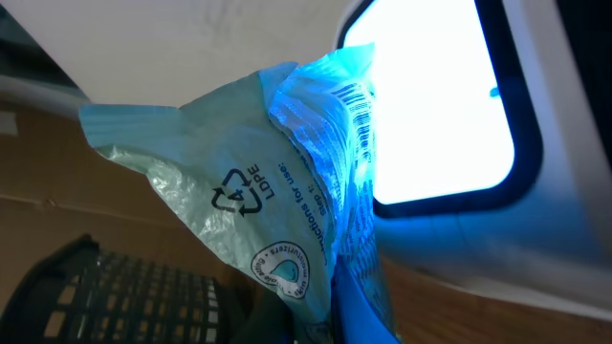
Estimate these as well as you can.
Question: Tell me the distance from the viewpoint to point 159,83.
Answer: 0.435 m.

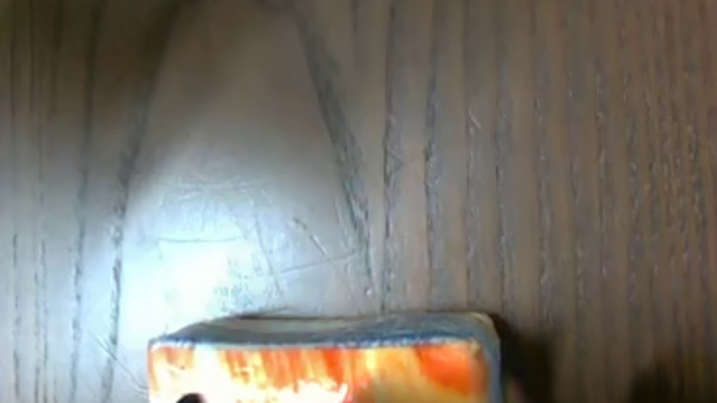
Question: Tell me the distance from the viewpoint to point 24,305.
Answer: 0.182 m.

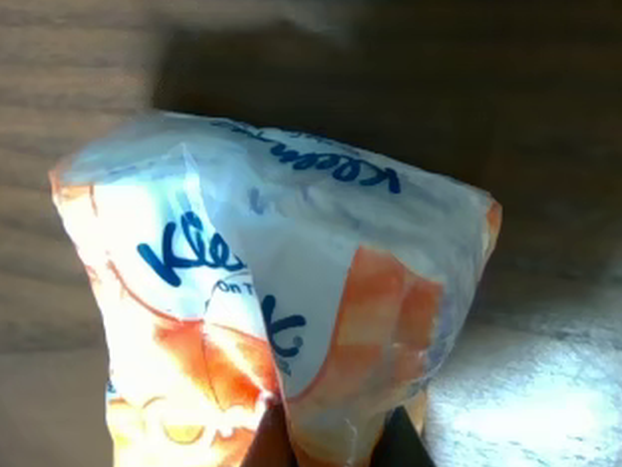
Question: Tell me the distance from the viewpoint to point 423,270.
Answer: 0.075 m.

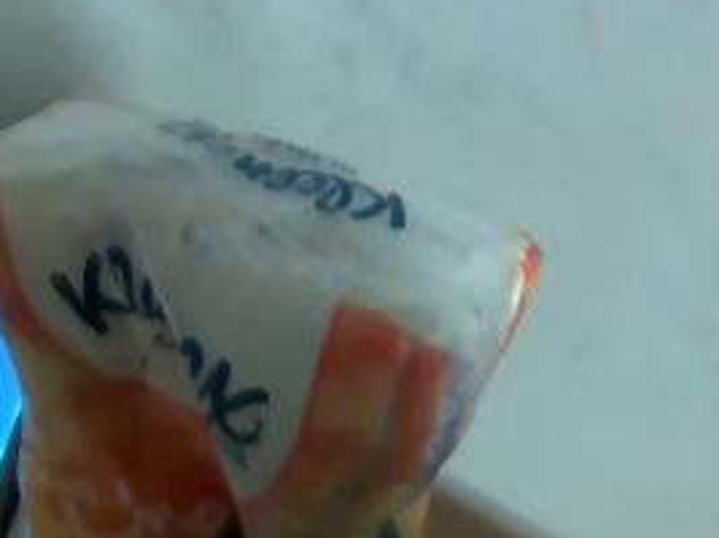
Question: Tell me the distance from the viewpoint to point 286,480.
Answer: 0.082 m.

